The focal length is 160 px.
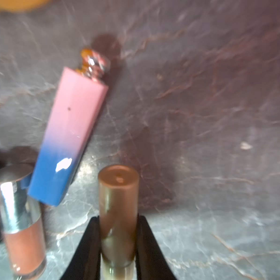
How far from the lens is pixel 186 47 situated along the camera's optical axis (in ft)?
0.28

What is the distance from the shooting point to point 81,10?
0.08 m

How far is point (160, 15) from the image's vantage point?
80 mm

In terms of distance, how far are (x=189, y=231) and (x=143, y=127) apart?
78mm

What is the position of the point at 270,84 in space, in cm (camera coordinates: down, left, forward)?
(-2.8, -6.8, 9.3)

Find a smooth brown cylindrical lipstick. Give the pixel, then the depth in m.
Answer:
(118,194), 0.071 m

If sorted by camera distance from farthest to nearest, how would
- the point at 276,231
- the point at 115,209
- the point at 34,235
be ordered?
the point at 276,231
the point at 34,235
the point at 115,209

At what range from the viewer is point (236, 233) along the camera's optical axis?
0.395 ft

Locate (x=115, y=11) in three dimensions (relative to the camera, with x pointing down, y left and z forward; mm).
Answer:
(-61, 13, 78)

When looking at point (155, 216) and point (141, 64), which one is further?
point (155, 216)

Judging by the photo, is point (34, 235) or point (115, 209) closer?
point (115, 209)

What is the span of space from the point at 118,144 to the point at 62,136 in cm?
3.5

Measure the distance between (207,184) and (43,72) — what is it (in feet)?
0.39

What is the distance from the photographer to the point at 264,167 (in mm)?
107

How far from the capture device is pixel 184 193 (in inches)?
4.31

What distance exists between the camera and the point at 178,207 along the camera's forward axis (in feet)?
0.37

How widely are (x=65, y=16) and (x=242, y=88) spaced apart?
0.10m

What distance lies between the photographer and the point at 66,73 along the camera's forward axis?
0.07 m
